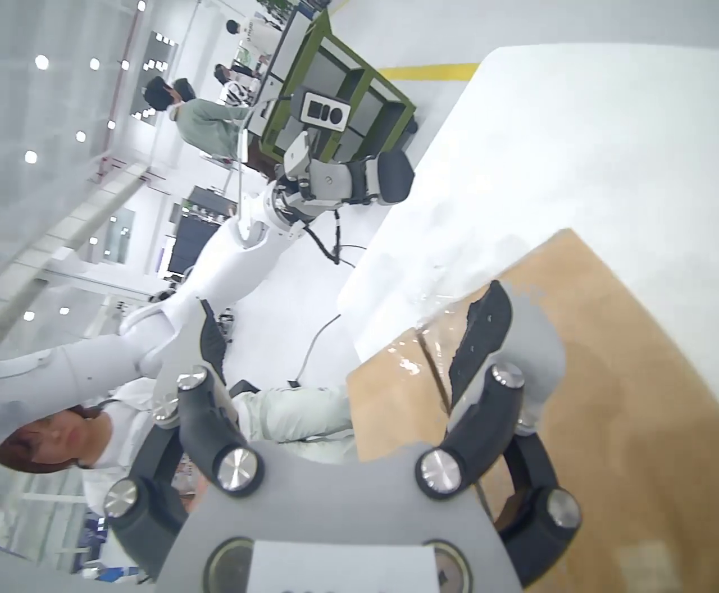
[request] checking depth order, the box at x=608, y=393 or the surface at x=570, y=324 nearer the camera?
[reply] Going with the box at x=608, y=393.
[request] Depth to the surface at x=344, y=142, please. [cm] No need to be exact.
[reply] About 167 centimeters from the camera.
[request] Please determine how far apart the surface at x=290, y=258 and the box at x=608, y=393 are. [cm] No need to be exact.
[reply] Looks like 275 centimeters.
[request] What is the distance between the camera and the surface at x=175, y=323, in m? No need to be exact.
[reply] Around 0.42 meters.
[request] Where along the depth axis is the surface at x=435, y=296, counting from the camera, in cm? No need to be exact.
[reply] It's 43 centimeters away.
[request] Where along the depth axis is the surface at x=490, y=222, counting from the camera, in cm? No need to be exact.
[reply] About 38 centimeters from the camera.
